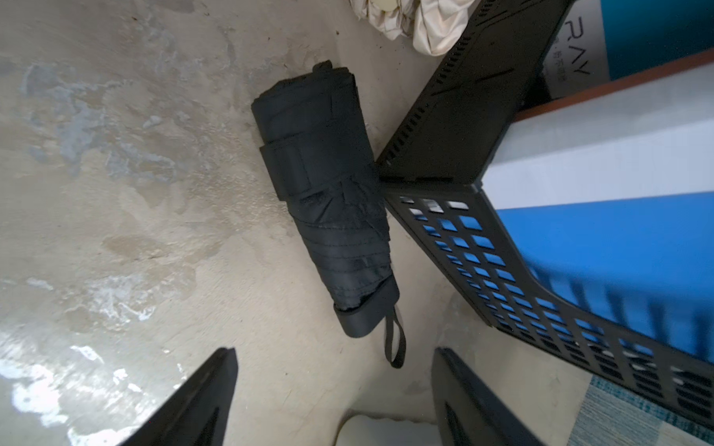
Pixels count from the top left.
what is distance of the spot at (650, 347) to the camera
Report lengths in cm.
~17 centimeters

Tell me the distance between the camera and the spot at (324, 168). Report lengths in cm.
~14 centimeters

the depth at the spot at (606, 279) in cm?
~18 centimeters

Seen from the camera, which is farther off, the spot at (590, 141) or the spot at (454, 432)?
the spot at (590, 141)

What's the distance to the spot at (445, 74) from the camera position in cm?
~22 centimeters

